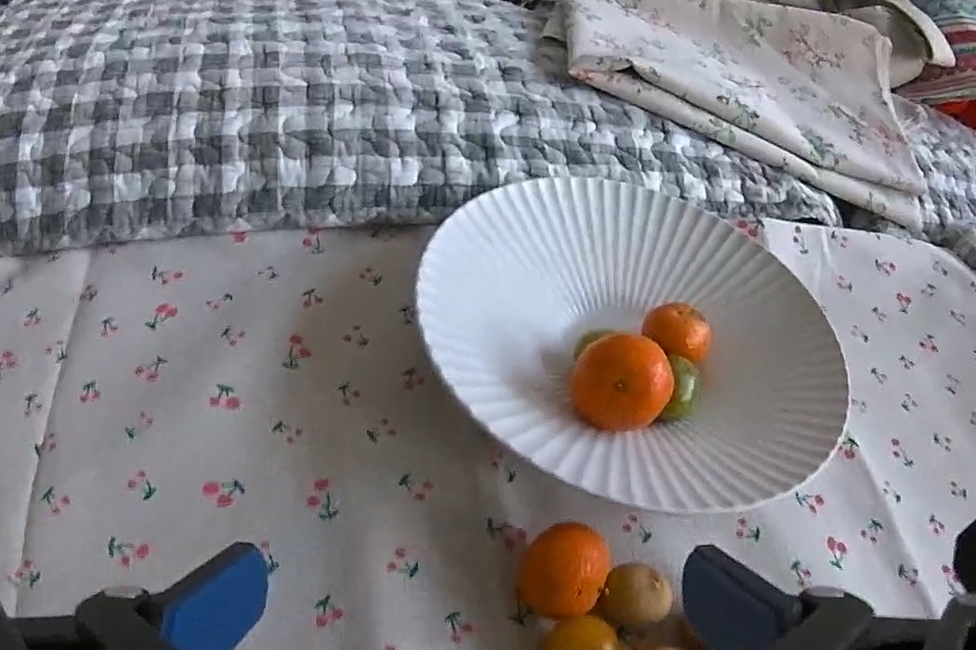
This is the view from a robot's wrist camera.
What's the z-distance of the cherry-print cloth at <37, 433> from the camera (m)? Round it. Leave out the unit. 0.27
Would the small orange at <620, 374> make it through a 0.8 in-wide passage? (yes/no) No
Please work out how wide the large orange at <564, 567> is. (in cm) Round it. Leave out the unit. 3
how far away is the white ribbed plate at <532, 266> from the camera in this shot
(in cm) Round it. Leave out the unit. 35
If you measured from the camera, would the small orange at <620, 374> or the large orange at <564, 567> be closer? large orange
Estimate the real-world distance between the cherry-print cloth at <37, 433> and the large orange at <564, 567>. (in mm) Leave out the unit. 234
